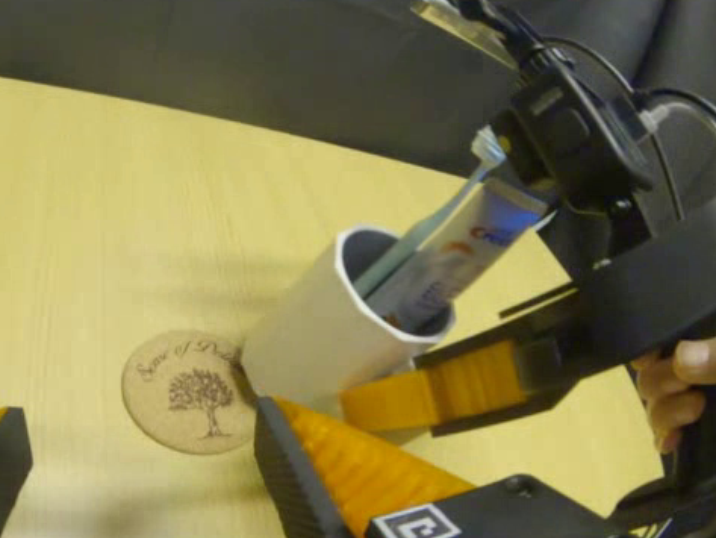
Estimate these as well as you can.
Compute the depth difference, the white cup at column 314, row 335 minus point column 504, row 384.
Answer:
2.7 inches
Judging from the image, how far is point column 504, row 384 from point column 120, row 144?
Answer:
18.6 inches
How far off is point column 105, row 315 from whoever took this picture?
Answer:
12.6 inches
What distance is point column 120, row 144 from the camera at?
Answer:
18.6 inches
